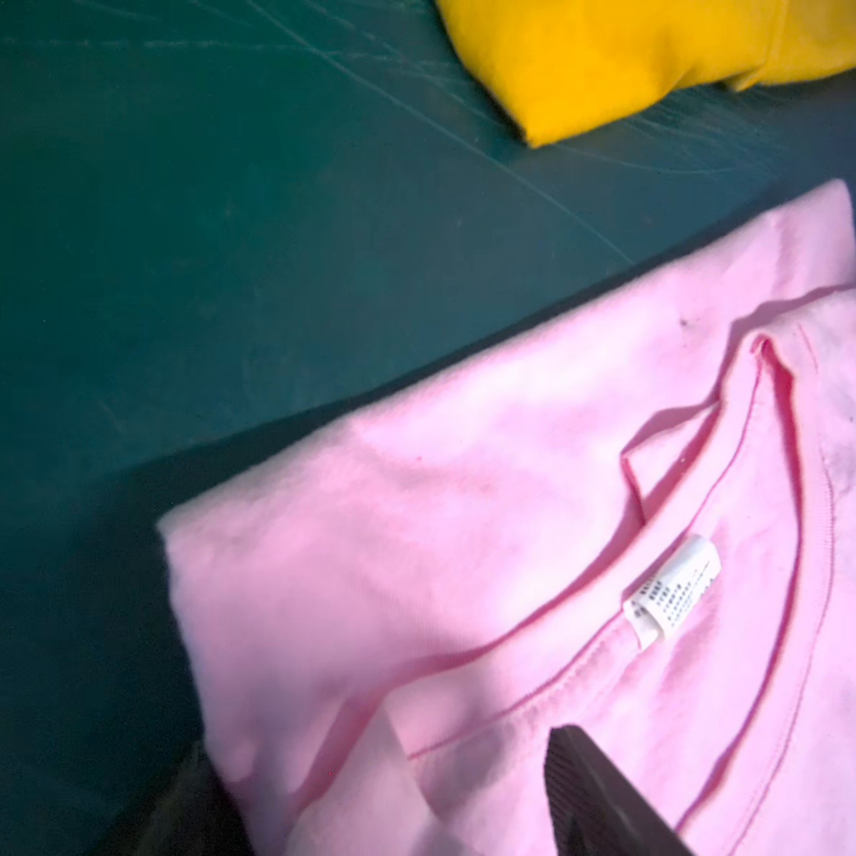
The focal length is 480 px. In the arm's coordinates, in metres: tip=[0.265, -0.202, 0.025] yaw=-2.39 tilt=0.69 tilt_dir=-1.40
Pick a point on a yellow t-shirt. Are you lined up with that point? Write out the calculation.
Yellow t-shirt: pixel (574, 63)
Going straight down, the gripper lands at: (396, 715)
Error right in the image ≈ 0.048 m
Error up in the image ≈ 0.144 m
Image right, in the arm's axes = (cos(yaw), sin(yaw)) = (cos(-2.39), sin(-2.39)) = (-0.731, -0.683)
Image up, in the arm's axes = (-sin(yaw), cos(yaw)) = (0.683, -0.731)
Move = error right × image right + error up × image up = 0.048 × (-0.731, -0.683) + 0.144 × (0.683, -0.731) = (0.063, -0.138) m
Goal = tip + move = (0.265, -0.202) + (0.063, -0.138) = (0.328, -0.340) m
Length of the move = √(0.063² + (-0.138)²) = 0.152 m
Lined up (within 0.02 m)? 0.152 ≥ 0.02, so no
